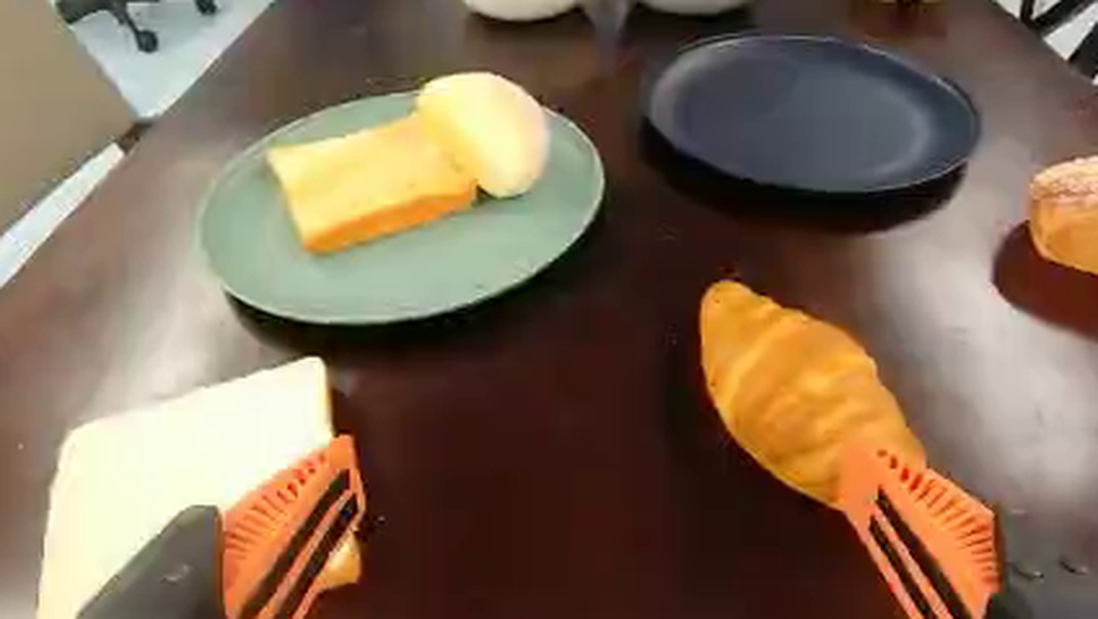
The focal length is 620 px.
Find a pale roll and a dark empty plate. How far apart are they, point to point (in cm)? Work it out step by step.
Pale roll: at (488, 133), depth ≈ 38.9 cm
Dark empty plate: at (811, 112), depth ≈ 49.9 cm
Offset across the image ≈ 24.7 cm
Depth offset = 49.9 − 38.9 = 11.0 cm
Distance = √(offset across the image² + depth offset²) = √(24.7² + 11.0²) = 27.0 cm
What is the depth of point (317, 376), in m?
0.29
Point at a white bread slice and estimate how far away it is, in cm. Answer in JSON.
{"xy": [151, 472], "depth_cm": 26.0}
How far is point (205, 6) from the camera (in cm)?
266.2
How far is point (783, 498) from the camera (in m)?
0.27
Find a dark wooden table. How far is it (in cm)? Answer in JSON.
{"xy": [526, 589], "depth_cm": 24.5}
